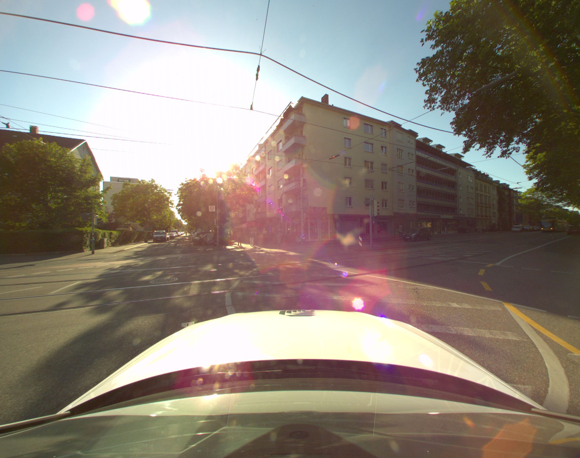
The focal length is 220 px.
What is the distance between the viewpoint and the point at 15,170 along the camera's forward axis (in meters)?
18.8

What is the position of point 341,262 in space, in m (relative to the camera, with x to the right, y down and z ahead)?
(2.26, 1.62, 10.24)

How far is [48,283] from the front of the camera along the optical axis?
715cm

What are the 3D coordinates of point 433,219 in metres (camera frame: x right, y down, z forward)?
(26.98, -1.64, 41.85)

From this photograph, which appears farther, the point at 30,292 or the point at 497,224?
the point at 497,224

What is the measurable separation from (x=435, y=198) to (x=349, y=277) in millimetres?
44527

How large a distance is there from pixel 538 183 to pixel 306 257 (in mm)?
60971

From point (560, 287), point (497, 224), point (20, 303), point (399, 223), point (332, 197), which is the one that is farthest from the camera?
point (497, 224)

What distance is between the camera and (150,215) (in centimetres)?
5335

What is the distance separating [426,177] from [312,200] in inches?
1221

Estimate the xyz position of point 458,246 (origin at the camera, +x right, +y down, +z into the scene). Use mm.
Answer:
(13339, 1482, 17587)

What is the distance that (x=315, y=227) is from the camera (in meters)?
33.4

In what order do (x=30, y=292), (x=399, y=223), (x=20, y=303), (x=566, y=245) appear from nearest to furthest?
(x=20, y=303) → (x=30, y=292) → (x=566, y=245) → (x=399, y=223)

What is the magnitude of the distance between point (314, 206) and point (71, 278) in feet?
74.3

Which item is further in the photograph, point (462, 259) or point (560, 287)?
point (462, 259)

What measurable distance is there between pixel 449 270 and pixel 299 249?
11.3 meters

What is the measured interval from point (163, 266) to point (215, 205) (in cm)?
1765

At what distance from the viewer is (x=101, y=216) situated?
2245cm

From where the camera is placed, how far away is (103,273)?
8.73m

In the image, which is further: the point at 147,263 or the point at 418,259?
the point at 147,263

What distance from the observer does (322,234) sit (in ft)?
91.9

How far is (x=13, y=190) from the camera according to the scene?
19.3 metres

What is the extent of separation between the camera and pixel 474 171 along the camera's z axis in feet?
184
